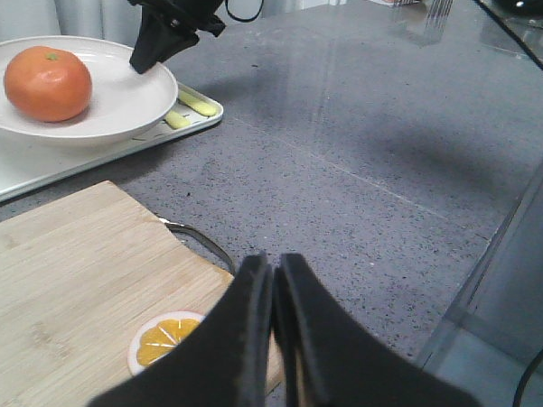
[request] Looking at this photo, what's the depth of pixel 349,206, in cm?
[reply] Roughly 43.9 centimeters from the viewpoint.
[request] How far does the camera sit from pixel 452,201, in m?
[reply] About 0.463 meters.
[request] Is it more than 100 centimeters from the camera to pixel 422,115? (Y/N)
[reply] N
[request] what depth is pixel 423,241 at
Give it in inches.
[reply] Somewhere near 16.0 inches.
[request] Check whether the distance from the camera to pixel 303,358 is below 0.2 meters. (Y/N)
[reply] Y
